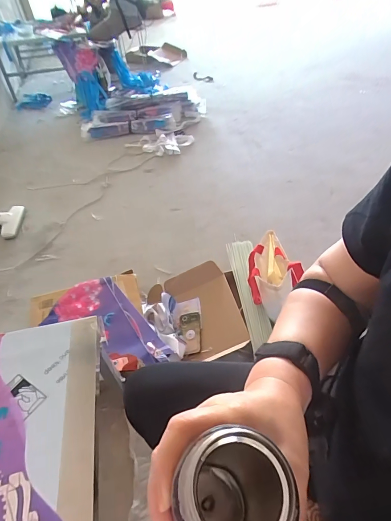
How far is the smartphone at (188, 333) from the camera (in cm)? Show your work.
Edge pixels: (189, 312), (192, 354)
True size across the view ~ 15.2 cm
Size in the image = sqrt((192 - 189)**2 + (354 - 312)**2) = 42 px
Focal length ~ 330 px
Distance = focal length * true size / size in the image = 330 * 15.2 / 42 = 119.4 cm
